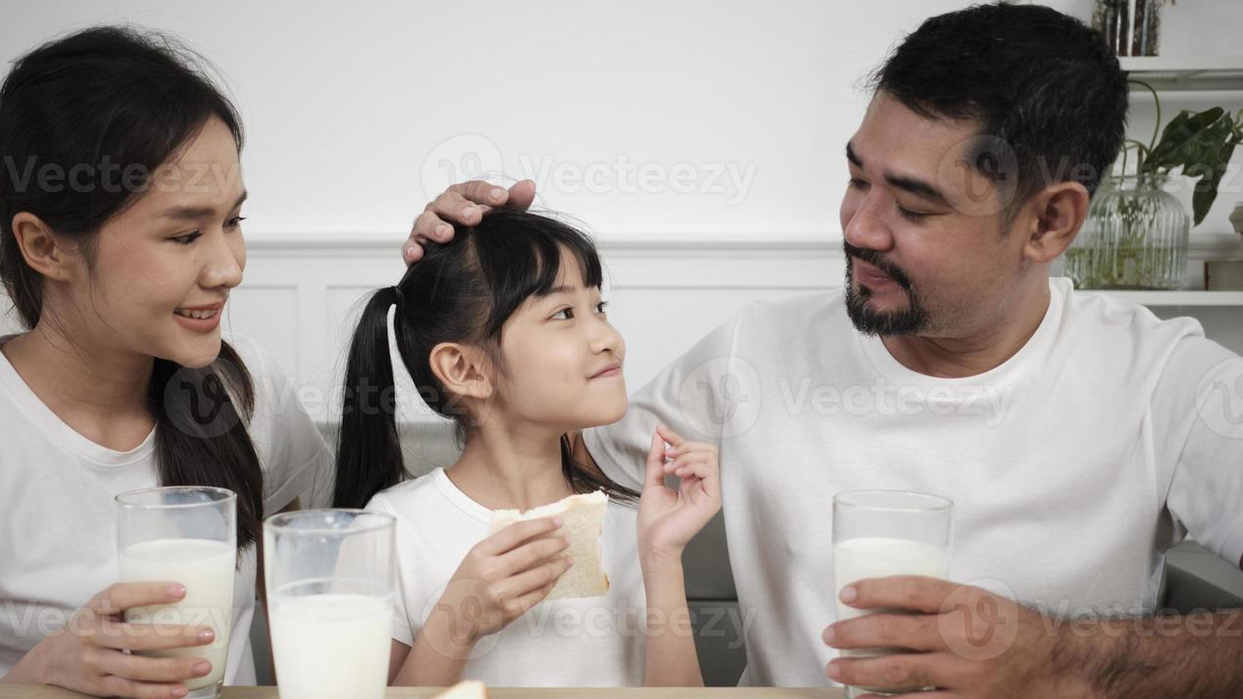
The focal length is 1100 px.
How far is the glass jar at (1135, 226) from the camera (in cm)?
285.7
